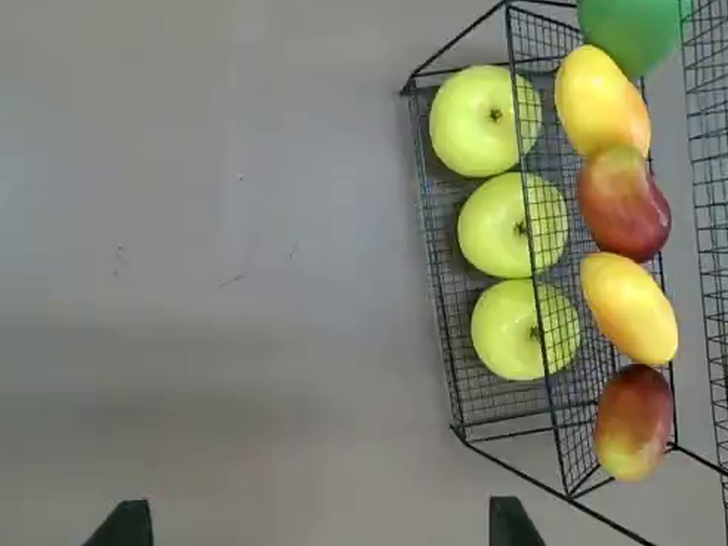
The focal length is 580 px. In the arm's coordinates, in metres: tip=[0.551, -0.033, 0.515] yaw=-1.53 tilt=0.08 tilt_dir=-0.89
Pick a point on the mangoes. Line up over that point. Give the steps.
Mangoes: pixel (629, 307)
Where the gripper would land: (322, 318)
Offset right in the image ≈ 0.248 m
Offset up in the image ≈ 0.028 m
Image right, in the arm's axes = (cos(yaw), sin(yaw)) = (cos(-1.53), sin(-1.53)) = (0.041, -0.999)
Image up, in the arm's axes = (-sin(yaw), cos(yaw)) = (0.999, 0.041)
Move = offset right × image right + offset up × image up = 0.248 × (0.041, -0.999) + 0.028 × (0.999, 0.041) = (0.038, -0.247) m
Goal = tip + move = (0.551, -0.033) + (0.038, -0.247) = (0.589, -0.280) m
Length of the move = √(0.038² + (-0.247)²) = 0.250 m
Lined up already (within 0.02 m)? 0.250 ≥ 0.02, so no
